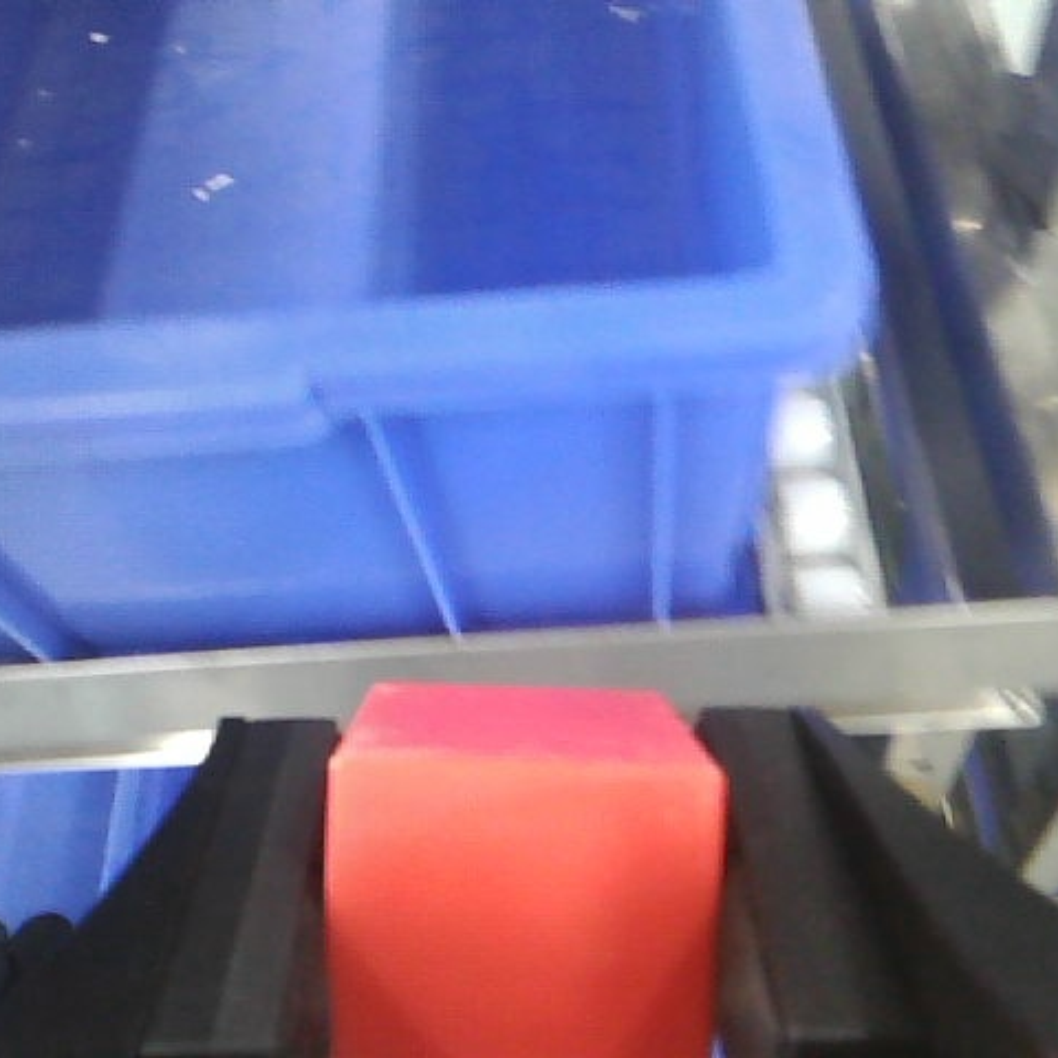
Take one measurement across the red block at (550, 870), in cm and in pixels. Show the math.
Real size ≈ 3.5 cm
Edges: (325, 870), (724, 870)
Apparent size = 724 - 325 = 399 px
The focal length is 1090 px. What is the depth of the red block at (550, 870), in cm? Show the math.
Depth = focal length · real size / apparent size = 1090 · 3.5 / 399 = 9.6 cm
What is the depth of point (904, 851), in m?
0.083
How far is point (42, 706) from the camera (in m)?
0.387
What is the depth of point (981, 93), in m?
0.467
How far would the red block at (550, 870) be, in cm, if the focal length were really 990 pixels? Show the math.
Depth = focal length · real size / apparent size = 990 · 3.5 / 399 = 8.7 cm
